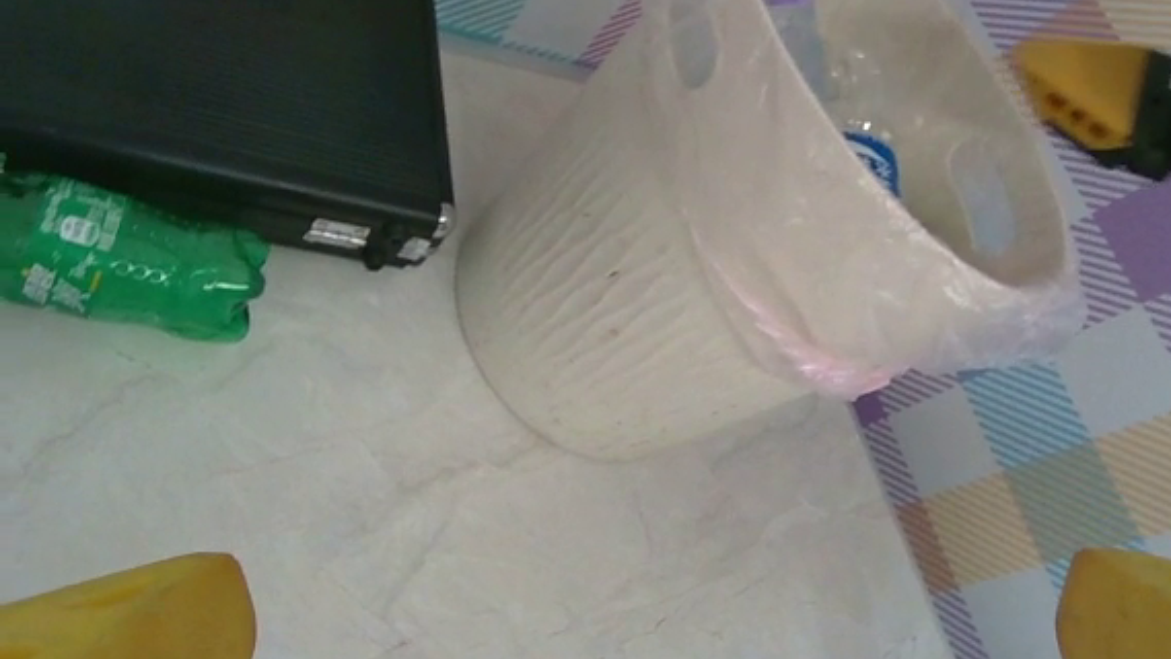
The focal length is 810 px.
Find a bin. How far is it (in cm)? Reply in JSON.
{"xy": [692, 262], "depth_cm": 38.1}
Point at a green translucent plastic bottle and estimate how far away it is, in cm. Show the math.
Location: (89, 252)
Edges: (112, 321), (138, 202)
Size in the image = √((138 − 112)² + (321 − 202)²) = 122 px
Actual size ≈ 5.7 cm
Distance from the camera = focal length × actual size ÷ size in the image = 810 × 5.7 ÷ 122 = 37.8 cm
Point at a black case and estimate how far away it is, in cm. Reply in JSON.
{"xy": [213, 66], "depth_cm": 42.6}
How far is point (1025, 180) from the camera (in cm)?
49.1
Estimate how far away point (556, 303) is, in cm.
45.4
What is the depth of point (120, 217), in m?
0.36
